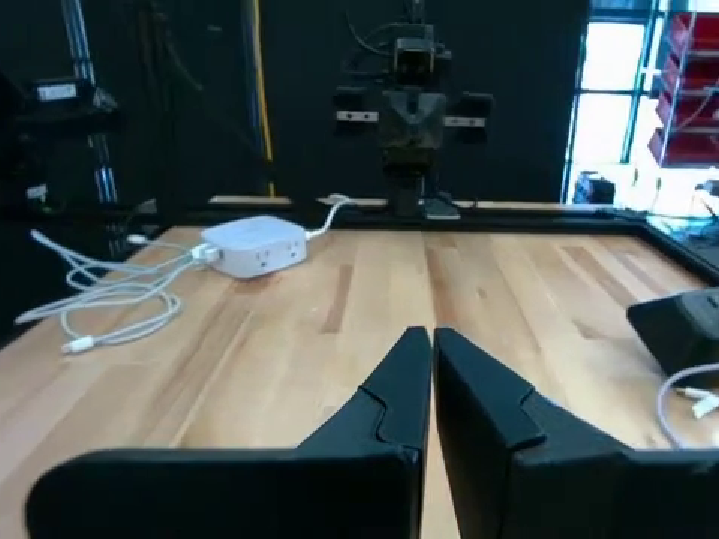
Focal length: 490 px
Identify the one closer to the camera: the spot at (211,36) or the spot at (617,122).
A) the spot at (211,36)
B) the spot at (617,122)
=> A
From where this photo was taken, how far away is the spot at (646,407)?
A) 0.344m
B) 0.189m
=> A
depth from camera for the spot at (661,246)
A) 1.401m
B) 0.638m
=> B
